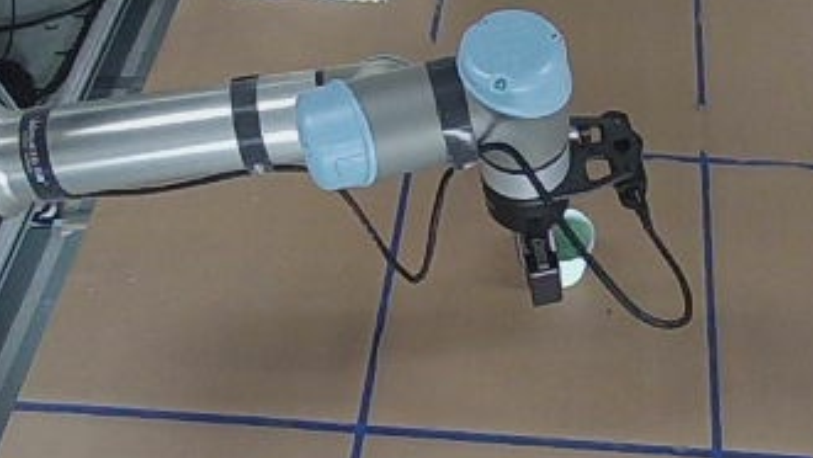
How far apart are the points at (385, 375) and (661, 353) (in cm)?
32.4
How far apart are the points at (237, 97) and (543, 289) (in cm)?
30.1
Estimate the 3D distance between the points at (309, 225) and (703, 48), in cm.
62.5
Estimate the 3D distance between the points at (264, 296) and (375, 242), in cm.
15.0
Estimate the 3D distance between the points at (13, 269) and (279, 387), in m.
1.282
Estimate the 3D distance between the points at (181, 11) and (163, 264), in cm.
44.3
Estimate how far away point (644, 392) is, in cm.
104.6
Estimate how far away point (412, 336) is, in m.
1.089
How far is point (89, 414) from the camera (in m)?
1.030
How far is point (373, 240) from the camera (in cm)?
116.2
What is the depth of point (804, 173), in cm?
122.6
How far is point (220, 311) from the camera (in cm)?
110.5
